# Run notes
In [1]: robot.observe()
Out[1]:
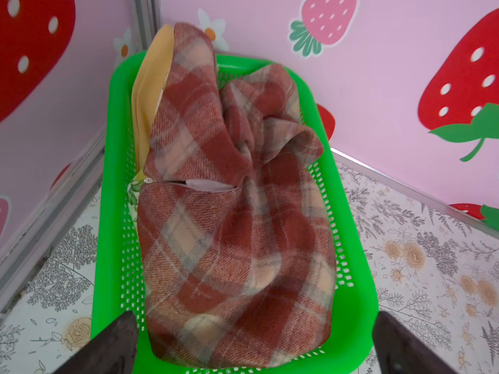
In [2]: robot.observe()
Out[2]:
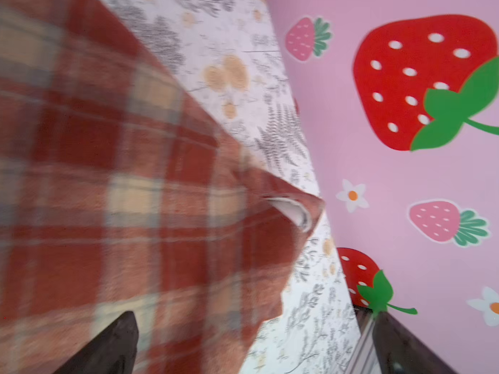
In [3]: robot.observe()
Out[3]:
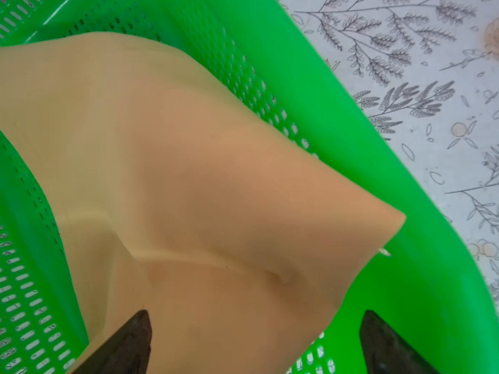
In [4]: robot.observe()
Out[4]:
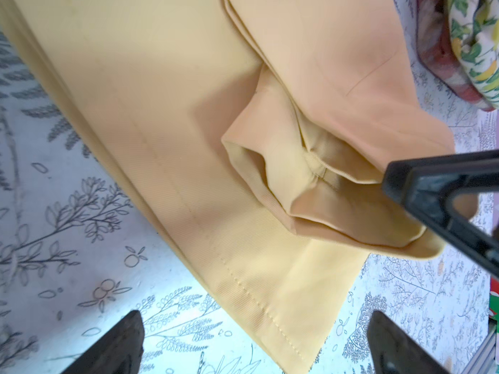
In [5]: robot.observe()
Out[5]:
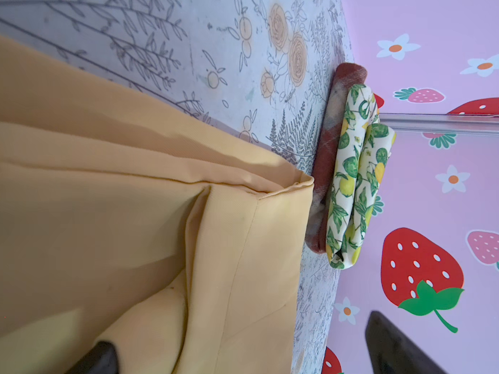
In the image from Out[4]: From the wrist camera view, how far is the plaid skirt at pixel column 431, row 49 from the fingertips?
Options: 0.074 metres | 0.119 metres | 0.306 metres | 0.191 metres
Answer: 0.306 metres
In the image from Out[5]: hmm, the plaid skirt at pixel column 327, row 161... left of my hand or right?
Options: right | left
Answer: right
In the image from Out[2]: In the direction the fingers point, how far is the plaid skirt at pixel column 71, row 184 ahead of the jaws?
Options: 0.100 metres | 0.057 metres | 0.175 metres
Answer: 0.100 metres
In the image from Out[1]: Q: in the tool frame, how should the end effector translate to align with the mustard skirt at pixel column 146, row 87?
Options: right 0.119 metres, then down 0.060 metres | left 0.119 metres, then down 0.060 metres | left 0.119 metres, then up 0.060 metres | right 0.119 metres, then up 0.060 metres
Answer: left 0.119 metres, then up 0.060 metres
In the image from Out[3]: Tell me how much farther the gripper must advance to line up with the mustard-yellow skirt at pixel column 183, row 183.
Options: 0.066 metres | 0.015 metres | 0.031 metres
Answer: 0.066 metres
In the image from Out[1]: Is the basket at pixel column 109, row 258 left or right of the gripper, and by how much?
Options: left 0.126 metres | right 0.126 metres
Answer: left 0.126 metres
